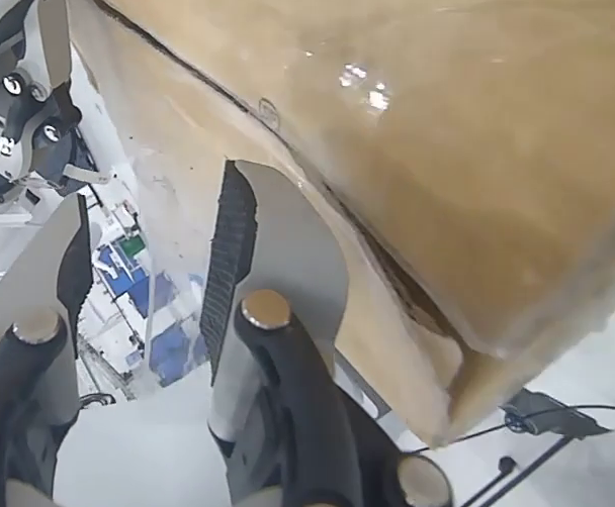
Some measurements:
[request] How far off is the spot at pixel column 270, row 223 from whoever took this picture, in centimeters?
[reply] About 9.5 centimeters.
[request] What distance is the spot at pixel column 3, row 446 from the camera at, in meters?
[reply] It's about 0.058 meters away.
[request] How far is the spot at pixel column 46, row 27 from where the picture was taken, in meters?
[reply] It's about 0.182 meters away.
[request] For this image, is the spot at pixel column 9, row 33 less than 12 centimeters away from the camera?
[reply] no
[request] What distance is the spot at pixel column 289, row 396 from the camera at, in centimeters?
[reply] It's about 7.5 centimeters away.
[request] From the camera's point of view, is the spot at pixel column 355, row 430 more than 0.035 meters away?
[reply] yes
